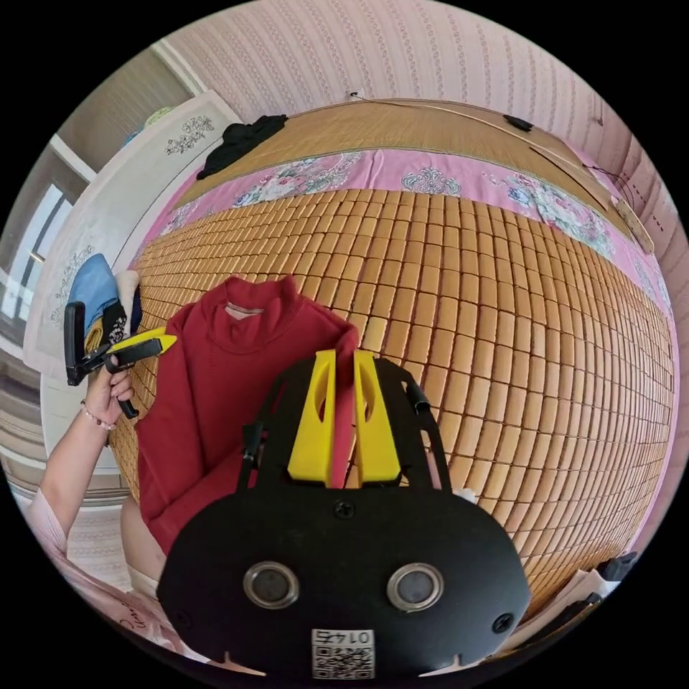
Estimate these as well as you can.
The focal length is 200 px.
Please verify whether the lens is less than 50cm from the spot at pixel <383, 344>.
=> Yes.
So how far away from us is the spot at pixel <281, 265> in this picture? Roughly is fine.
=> 29cm.
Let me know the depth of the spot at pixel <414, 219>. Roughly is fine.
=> 26cm.
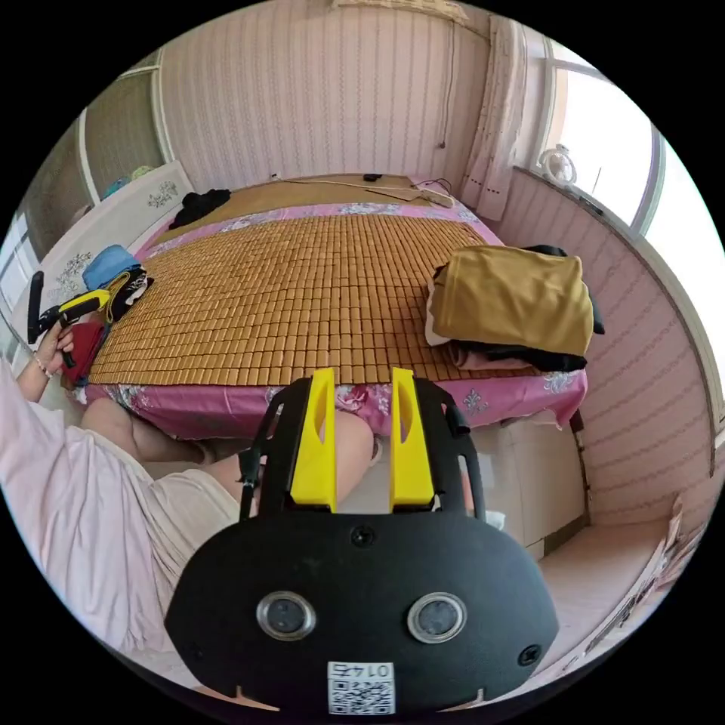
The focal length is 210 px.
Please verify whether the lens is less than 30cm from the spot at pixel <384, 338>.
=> No.
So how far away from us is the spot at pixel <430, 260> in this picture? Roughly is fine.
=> 67cm.
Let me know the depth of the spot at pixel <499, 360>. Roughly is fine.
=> 41cm.
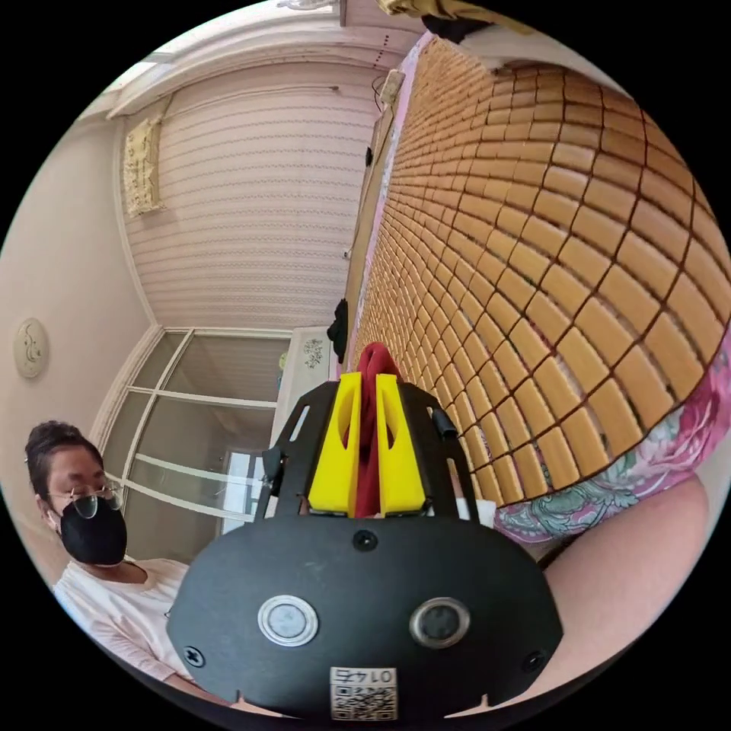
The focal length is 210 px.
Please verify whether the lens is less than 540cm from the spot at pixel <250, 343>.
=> Yes.
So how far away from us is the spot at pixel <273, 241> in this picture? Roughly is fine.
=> 166cm.
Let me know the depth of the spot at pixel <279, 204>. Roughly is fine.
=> 141cm.
